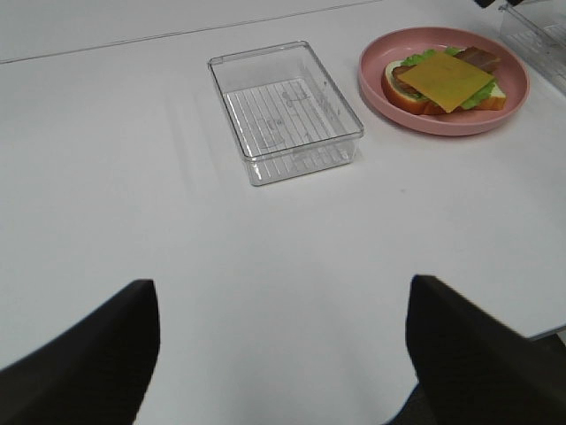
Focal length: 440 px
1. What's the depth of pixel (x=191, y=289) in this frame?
39.4 cm
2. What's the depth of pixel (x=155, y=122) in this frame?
54.2 cm
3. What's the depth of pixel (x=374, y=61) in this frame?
60.6 cm
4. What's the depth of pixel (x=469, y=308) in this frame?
9.8 cm
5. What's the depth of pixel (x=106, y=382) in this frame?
8.8 cm
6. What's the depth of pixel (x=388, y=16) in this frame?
70.5 cm
